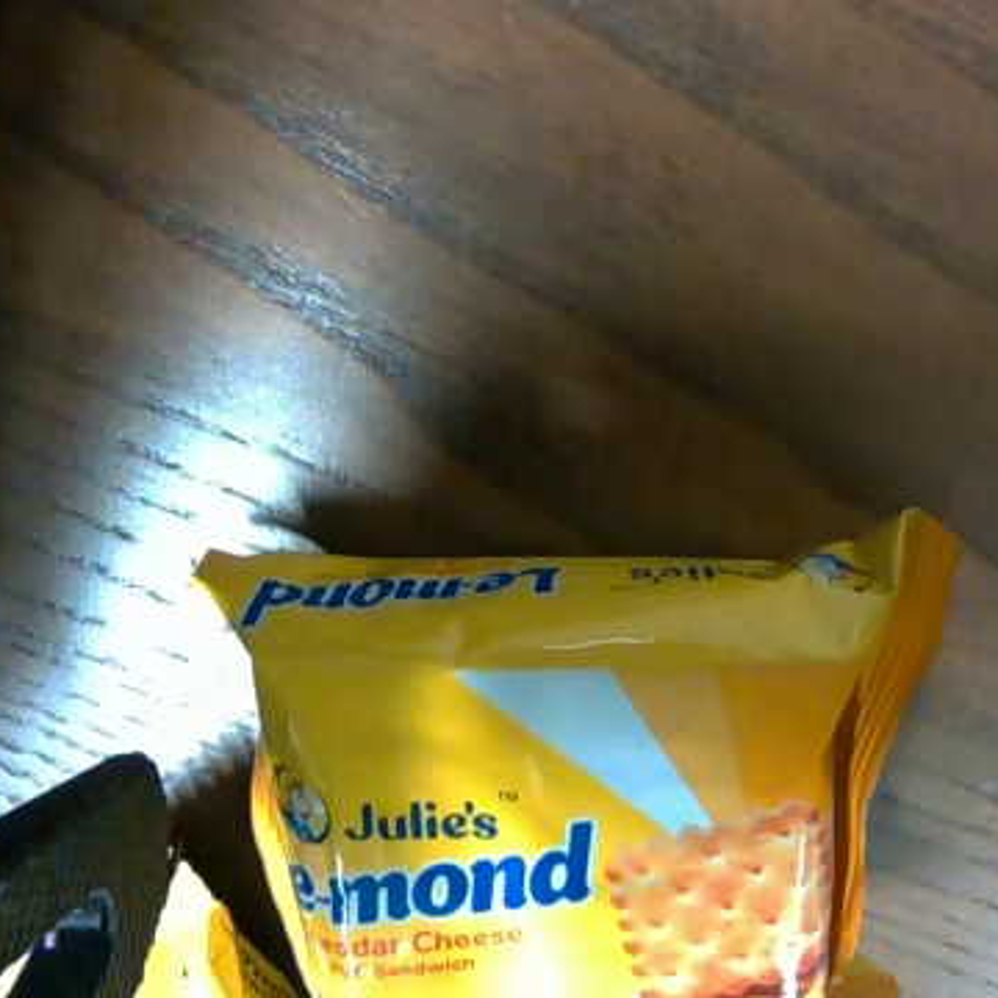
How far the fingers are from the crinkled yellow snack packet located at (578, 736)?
15 mm

